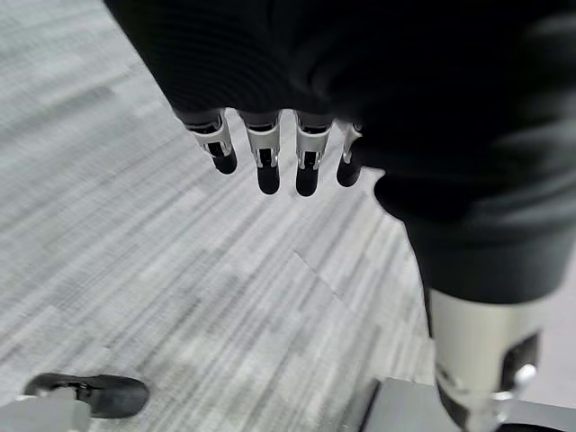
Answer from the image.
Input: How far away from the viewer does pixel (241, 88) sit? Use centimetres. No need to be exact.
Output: 8 centimetres
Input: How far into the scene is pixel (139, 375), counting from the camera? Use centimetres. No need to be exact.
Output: 50 centimetres
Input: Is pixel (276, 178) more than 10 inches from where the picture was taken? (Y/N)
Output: N
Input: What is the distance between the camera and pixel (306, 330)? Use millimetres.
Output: 686 millimetres
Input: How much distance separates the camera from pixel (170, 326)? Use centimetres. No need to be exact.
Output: 54 centimetres
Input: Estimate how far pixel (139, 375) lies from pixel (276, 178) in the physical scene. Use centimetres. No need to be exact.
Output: 49 centimetres
